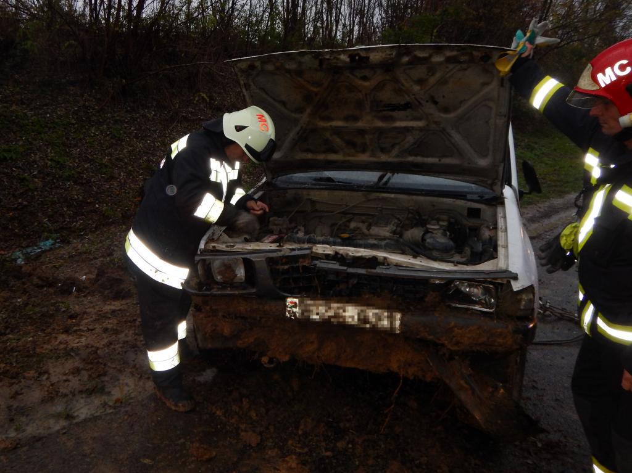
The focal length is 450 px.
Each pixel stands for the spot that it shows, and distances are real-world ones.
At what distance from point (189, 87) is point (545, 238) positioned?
21.7ft

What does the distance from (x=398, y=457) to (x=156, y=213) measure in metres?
1.99

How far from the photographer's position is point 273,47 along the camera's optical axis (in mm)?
9562

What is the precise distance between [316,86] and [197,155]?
1.16m

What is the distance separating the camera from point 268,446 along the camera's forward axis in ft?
8.61

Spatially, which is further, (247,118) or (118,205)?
(118,205)

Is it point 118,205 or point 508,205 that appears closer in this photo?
point 508,205

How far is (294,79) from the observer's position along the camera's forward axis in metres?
3.36

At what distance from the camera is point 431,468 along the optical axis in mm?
2484

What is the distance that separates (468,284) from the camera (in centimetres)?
245

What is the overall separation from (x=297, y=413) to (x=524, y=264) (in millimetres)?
1637

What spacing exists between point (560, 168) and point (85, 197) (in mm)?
10508

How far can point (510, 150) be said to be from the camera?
3.72 metres

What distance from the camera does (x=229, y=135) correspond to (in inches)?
109

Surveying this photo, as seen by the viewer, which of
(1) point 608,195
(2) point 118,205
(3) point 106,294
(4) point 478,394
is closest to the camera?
(1) point 608,195

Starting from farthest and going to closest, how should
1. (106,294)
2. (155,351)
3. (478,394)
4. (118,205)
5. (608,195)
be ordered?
(118,205) > (106,294) > (155,351) > (478,394) > (608,195)

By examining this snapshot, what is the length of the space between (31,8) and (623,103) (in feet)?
25.5

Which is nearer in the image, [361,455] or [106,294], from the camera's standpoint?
[361,455]

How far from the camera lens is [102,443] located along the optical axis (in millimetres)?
2615

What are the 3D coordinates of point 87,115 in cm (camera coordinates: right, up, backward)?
(-343, 183, -684)

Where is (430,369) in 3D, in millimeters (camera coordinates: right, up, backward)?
(644, -746, -2555)

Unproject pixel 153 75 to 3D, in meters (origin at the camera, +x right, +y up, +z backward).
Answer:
(-2.76, 2.73, -7.71)

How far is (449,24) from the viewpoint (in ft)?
38.0
